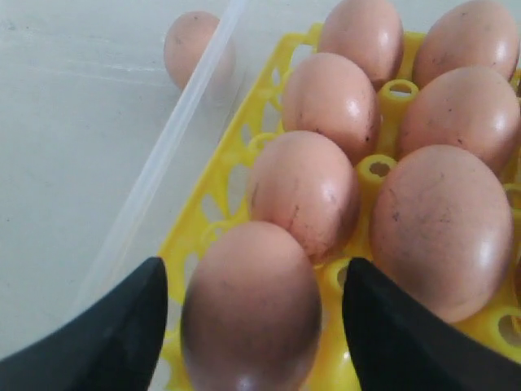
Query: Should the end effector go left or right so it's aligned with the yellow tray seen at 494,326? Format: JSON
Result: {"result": "right"}
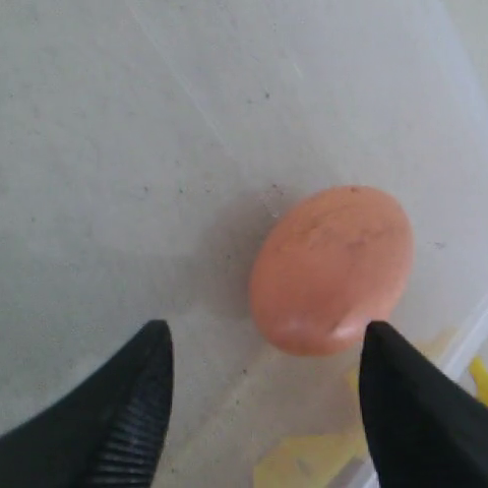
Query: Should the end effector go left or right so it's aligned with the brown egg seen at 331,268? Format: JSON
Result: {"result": "right"}
